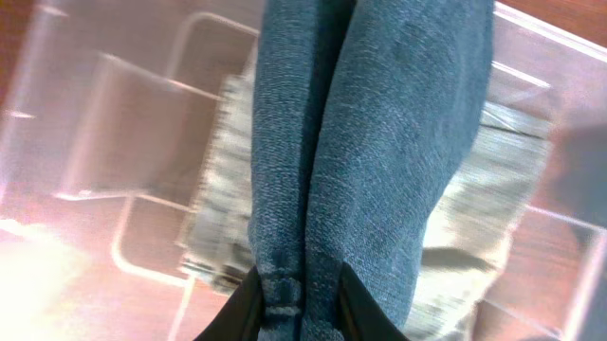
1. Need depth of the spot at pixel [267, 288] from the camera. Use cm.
8.3
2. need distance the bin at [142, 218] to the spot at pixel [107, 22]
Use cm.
18.1
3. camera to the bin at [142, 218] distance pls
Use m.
0.285
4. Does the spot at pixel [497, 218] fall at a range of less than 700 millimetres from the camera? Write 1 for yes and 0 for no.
1
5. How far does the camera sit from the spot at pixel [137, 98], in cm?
28.0
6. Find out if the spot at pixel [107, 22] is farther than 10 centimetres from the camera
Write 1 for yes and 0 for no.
1
